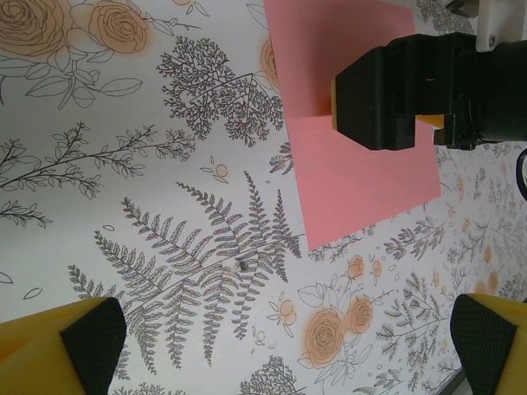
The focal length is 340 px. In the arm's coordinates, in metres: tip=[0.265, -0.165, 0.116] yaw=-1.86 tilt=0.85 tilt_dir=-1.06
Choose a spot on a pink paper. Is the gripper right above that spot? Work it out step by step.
Pink paper: pixel (352, 186)
Where the gripper would land: (162, 274)
Gap right in the image ~ 0.149 m
Gap up in the image ~ 0.055 m
Image right, in the arm's axes = (cos(yaw), sin(yaw)) = (cos(-1.86), sin(-1.86)) = (-0.285, -0.958)
Image up, in the arm's axes = (-sin(yaw), cos(yaw)) = (0.958, -0.285)
Move = gap right * image right + gap up * image up = 0.149 * (-0.285, -0.958) + 0.055 * (0.958, -0.285) = (0.010, -0.158) m
Target = tip + move = (0.265, -0.165) + (0.010, -0.158) = (0.275, -0.323) m
Distance to move = sqrt(0.010**2 + (-0.158)**2) = 0.158 m
Lined up (within 0.02 m)? 0.158 >= 0.02, so no
